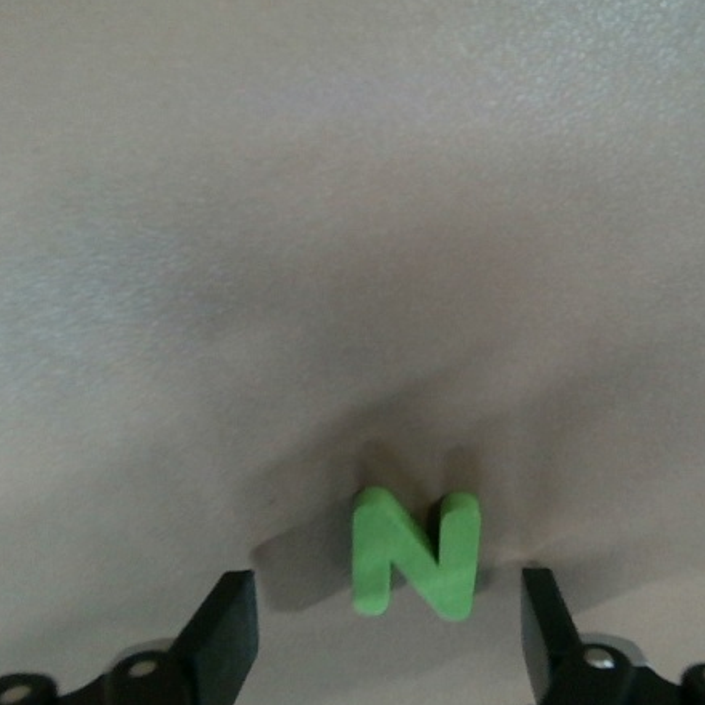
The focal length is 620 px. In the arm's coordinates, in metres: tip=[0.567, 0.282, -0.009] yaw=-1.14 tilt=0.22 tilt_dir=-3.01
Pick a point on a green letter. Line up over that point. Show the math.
Green letter: at (390, 540)
Spot straight below the gripper: (387, 593)
Error right in the image ≈ 0.003 m
Error up in the image ≈ 0.028 m
Image right, in the arm's axes = (cos(yaw), sin(yaw)) = (cos(-1.14), sin(-1.14)) = (0.418, -0.909)
Image up, in the arm's axes = (-sin(yaw), cos(yaw)) = (0.909, 0.418)
Move = error right · image right + error up · image up = 0.003 · (0.418, -0.909) + 0.028 · (0.909, 0.418) = (0.027, 0.009) m
New position = tip + move = (0.567, 0.282) + (0.027, 0.009) = (0.594, 0.291) m
Distance to move = √(0.027² + 0.009²) = 0.028 m
Lined up before the move (within 0.02 m)? 0.028 ≥ 0.02, so no
